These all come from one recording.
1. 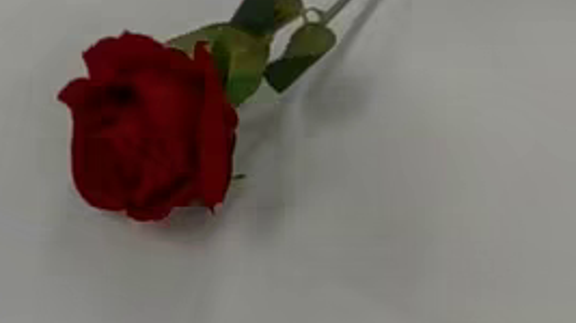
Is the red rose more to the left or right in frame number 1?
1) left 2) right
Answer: 1)
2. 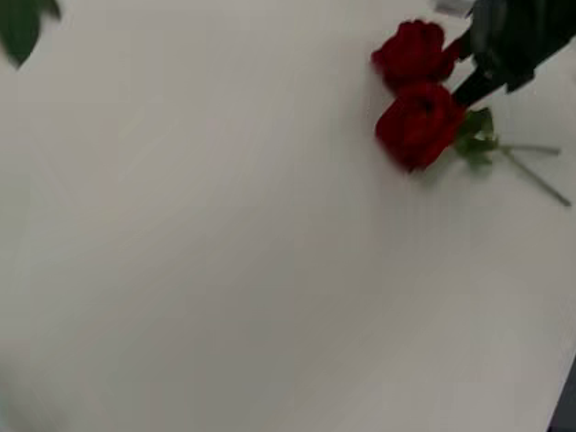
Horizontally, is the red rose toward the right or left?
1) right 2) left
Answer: 1)
